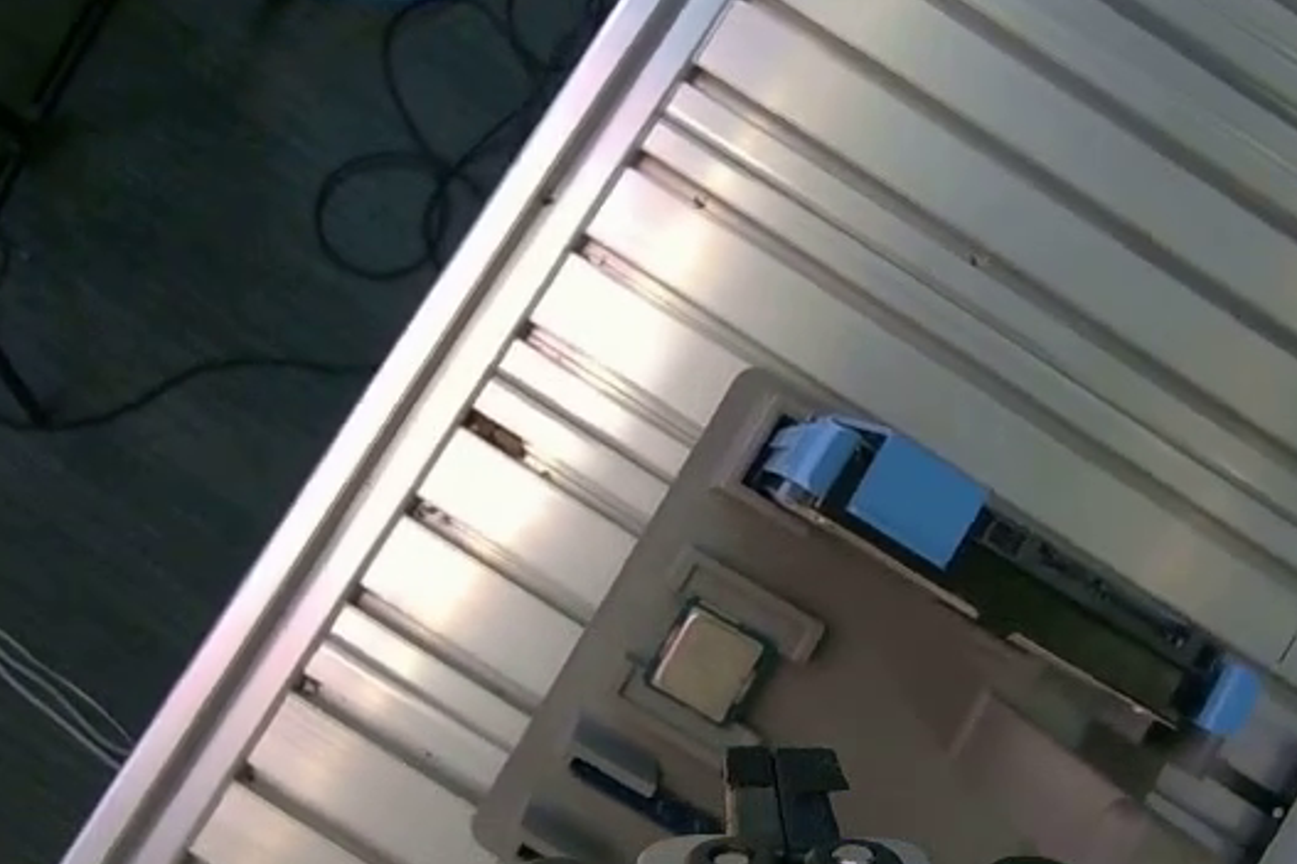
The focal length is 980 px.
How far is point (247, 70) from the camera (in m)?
1.209
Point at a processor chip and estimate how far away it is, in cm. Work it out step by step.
Pixel: (710, 660)
Endpoints: (666, 640), (749, 688)
Apparent size = √((749 − 666)² + (688 − 640)²) = 96 px
True size ≈ 3.5 cm
Depth = focal length × true size ÷ apparent size = 980 × 3.5 ÷ 96 = 35.7 cm
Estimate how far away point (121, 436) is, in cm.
119.4
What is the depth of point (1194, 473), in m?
0.383
